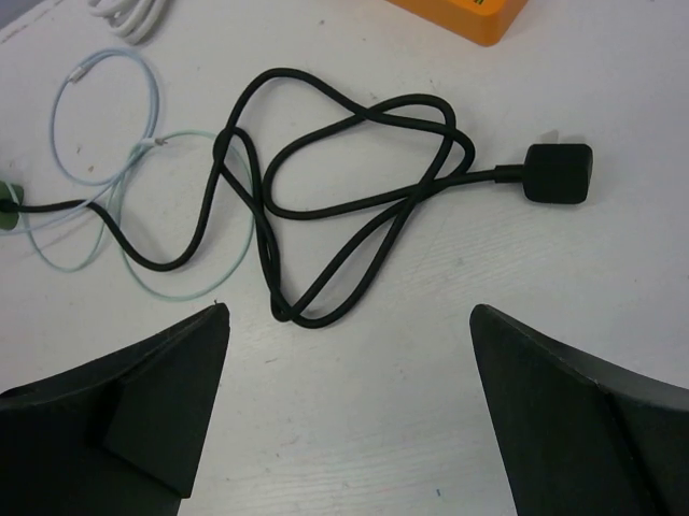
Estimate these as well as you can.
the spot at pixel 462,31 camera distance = 28.7 centimeters
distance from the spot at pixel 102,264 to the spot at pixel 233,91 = 18.9 centimeters
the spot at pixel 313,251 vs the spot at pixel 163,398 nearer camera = the spot at pixel 163,398
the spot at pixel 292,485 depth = 29.5 centimeters
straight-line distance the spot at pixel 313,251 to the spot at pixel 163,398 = 21.4 centimeters
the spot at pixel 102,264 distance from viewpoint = 37.0 centimeters
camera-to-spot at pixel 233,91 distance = 34.7 centimeters
